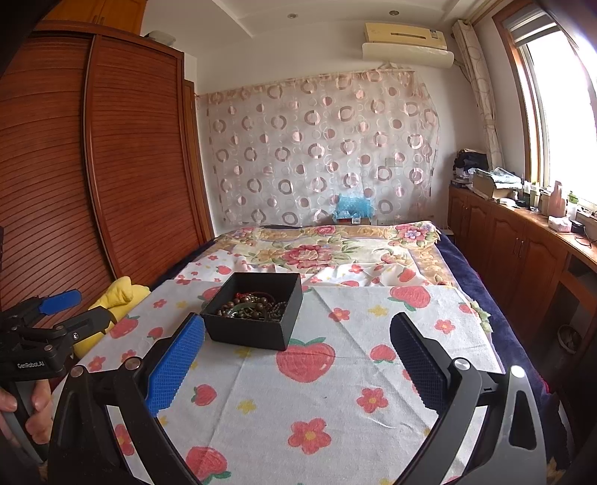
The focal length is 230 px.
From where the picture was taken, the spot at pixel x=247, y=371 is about 0.27 metres away.
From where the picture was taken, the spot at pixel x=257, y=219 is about 2.36 metres away.
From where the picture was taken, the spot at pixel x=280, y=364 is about 0.28 metres away.
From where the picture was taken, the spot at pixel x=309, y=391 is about 0.24 metres away.
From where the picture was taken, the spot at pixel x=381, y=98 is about 1.65 metres away.
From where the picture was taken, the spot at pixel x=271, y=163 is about 2.10 metres away.
